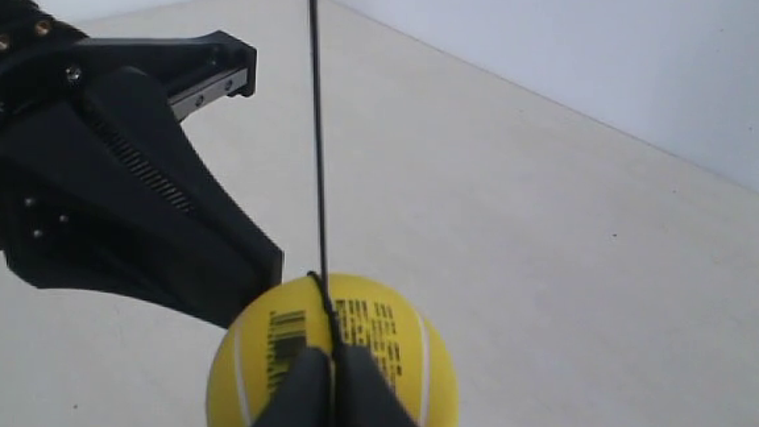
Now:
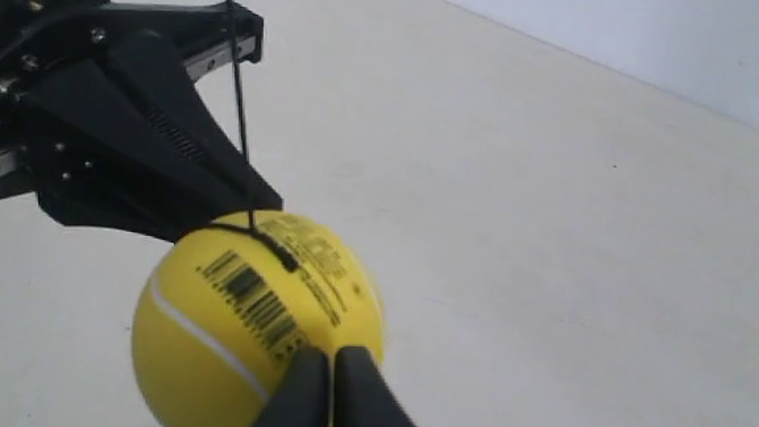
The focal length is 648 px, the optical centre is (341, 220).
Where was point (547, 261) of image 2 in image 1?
[539, 340]
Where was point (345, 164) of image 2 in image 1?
[330, 223]
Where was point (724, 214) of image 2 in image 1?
[730, 292]
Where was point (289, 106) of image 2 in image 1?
[276, 159]
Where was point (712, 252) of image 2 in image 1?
[718, 336]
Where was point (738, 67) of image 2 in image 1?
[745, 134]
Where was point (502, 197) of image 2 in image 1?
[494, 265]
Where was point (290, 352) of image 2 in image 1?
moved
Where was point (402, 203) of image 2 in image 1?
[387, 269]
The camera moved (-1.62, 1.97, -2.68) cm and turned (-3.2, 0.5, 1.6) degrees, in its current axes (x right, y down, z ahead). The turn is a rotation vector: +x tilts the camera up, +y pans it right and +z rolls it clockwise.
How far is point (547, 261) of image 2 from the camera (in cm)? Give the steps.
Same point in image 1: (539, 340)
Lens distortion: small
Corrected for the turn = (539, 340) rotated by (3.2, -0.5, -1.6) degrees = (534, 297)
Shift in y = 297 - 261 = 36 px
Pixels from centre = 297 - 220 = 77 px
Depth = (focal length × move down - pixels from centre × move ahead) / shift = (648 × 1.97 - 77 × (-2.68)) / 36 = (1276.56 - (-206.36)) / 36 = 1482.92 / 36 = 41.2 cm
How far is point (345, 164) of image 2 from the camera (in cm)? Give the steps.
Same point in image 1: (330, 223)
Lens distortion: small
Corrected for the turn = (330, 223) rotated by (3.2, -0.5, -1.6) degrees = (324, 187)
Shift in y = 187 - 164 = 23 px
Pixels from centre = 187 - 220 = -33 px
Depth = (focal length × move down - pixels from centre × move ahead) / shift = (648 × 1.97 - (-33) × (-2.68)) / 23 = (1276.56 - 88.44) / 23 = 1188.12 / 23 = 51.7 cm
